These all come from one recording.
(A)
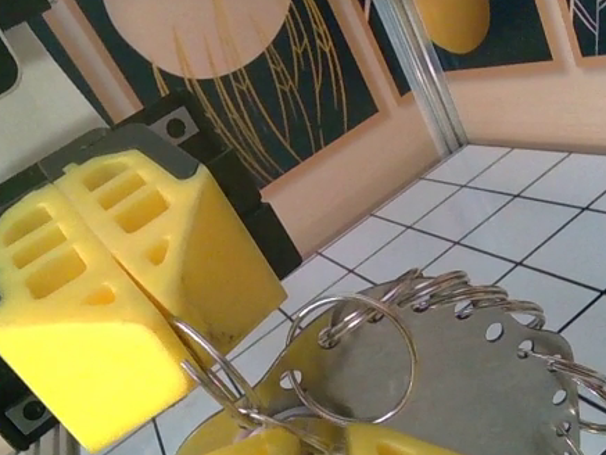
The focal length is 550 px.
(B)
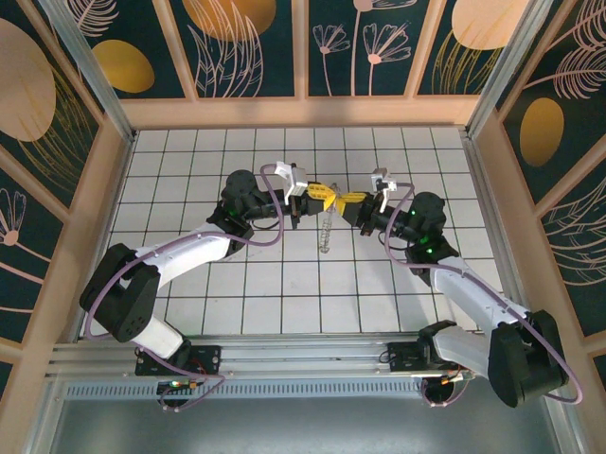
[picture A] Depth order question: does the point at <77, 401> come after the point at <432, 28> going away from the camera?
No.
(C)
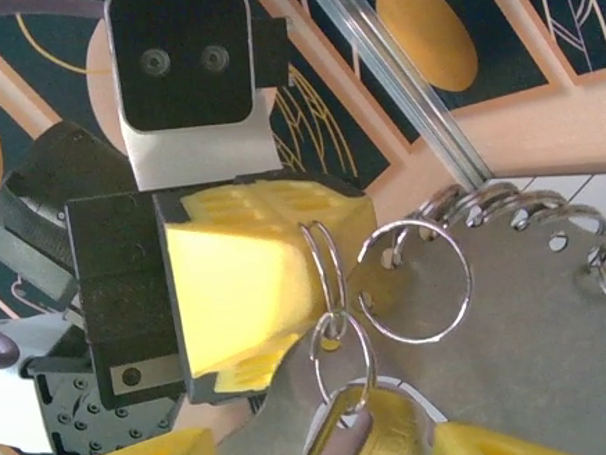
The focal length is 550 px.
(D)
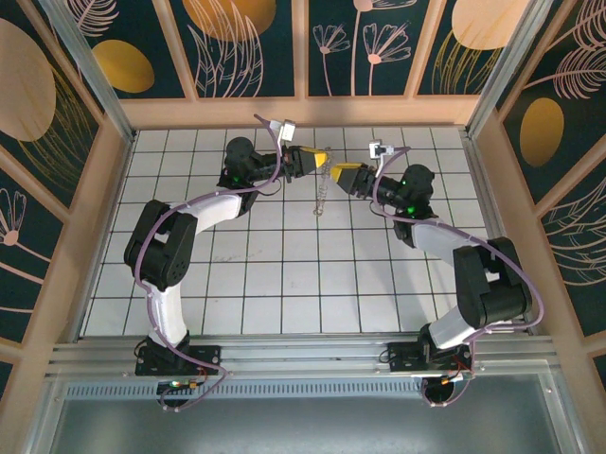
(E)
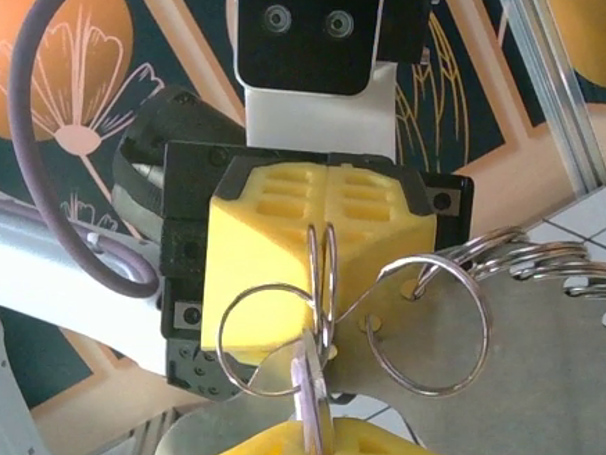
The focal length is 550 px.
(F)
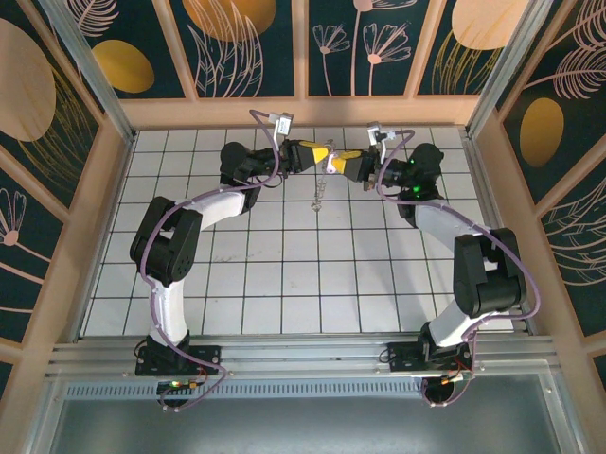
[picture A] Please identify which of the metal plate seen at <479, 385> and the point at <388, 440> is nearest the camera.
The point at <388, 440>.
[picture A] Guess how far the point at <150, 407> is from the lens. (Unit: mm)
91 millimeters.
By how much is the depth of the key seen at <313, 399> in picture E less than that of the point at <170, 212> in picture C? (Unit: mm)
49 millimeters.
